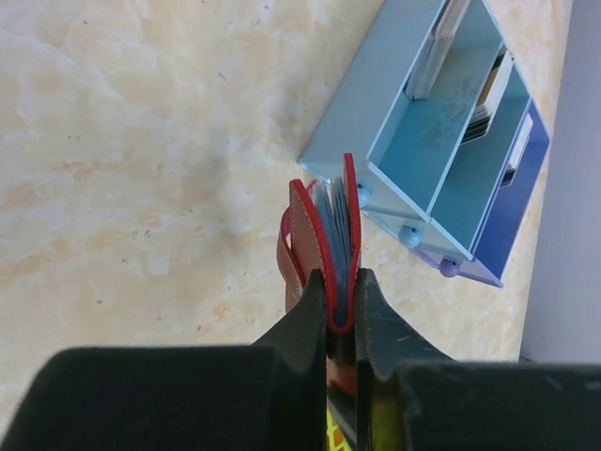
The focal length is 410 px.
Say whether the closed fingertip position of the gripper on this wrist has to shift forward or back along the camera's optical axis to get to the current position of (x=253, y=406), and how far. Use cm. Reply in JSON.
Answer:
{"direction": "back", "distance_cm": 11.0}

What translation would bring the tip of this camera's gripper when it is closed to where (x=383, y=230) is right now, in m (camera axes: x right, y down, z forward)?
(0.060, -0.015, 0.221)

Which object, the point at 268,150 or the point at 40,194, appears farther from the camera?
the point at 268,150

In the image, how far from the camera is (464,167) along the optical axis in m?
0.366

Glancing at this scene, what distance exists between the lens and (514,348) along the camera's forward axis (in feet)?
1.967

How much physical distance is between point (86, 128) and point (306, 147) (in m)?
0.141

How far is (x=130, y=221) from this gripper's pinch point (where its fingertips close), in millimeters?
147

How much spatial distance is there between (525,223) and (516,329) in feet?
0.560

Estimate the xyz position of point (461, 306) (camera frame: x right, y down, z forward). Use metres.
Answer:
(0.199, 0.100, 0.482)

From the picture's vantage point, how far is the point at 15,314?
0.712 ft

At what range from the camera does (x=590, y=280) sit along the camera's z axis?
1.913ft

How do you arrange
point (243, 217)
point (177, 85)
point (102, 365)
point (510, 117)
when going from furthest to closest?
point (510, 117) → point (243, 217) → point (177, 85) → point (102, 365)

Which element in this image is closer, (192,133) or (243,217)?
(192,133)

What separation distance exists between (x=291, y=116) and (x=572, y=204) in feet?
1.750

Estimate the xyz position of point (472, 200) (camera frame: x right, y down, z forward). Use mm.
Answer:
(153, -22, 345)

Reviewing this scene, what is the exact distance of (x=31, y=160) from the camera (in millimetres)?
210

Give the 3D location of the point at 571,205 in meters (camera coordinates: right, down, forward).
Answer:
(0.430, -0.032, 0.597)

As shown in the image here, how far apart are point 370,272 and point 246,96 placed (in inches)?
6.83

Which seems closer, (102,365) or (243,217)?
(102,365)

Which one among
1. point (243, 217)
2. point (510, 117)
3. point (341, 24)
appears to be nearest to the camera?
point (243, 217)

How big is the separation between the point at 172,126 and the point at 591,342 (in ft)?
2.222

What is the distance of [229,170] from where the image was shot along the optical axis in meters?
0.271

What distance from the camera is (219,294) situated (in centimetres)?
28.2

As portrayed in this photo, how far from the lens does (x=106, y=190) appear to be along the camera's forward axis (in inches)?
9.10

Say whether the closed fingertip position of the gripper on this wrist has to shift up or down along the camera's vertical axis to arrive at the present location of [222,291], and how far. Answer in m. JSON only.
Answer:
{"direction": "down", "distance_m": 0.026}

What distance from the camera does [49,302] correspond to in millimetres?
224

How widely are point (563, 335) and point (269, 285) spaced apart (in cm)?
57.2
